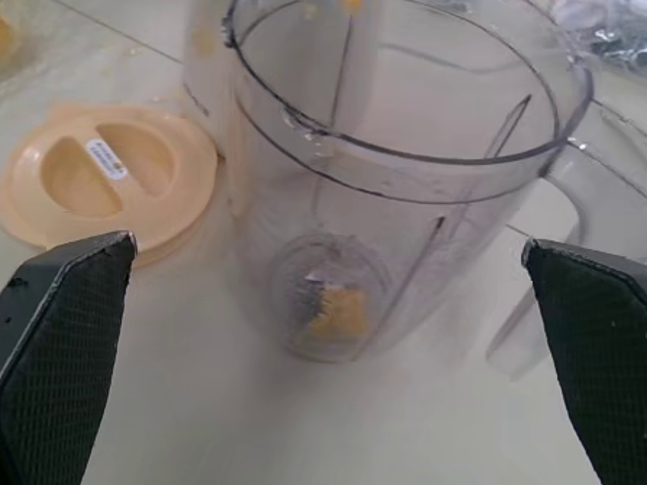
Compute the depth of the point at (447,353) in camera coordinates. In millimetres, please. Just the number.
Answer:
320
which of the point at (18,168) and the point at (307,326) does the camera see from farther away
Answer:
point at (18,168)
Give the depth of the point at (626,455) relative to the camera. In millimetres, please. Just the number.
Answer:
75
Determine whether the point at (93,154) is positioned at a distance of less than 200 mm from the camera. Return a boolean.
Answer:
False
Please identify which of the point at (102,397) and the point at (22,478) is nearest the camera.
Answer:
point at (22,478)
